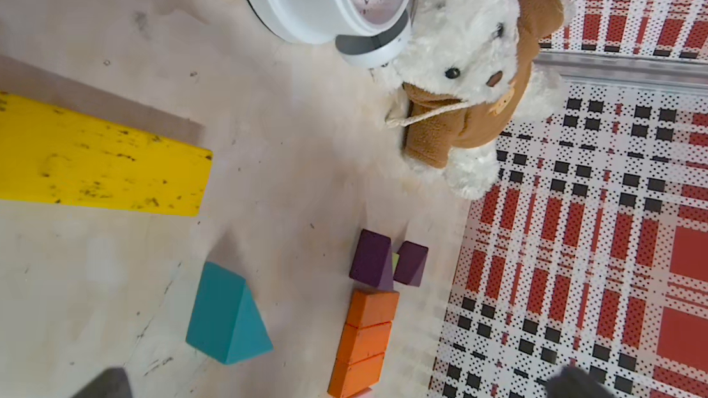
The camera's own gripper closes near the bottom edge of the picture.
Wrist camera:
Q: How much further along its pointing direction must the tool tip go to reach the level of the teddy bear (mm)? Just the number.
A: 256
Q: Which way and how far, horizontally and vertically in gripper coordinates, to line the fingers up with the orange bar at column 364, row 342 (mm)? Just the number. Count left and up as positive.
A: -24, -239
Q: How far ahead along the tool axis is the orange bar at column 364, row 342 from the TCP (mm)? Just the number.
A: 216
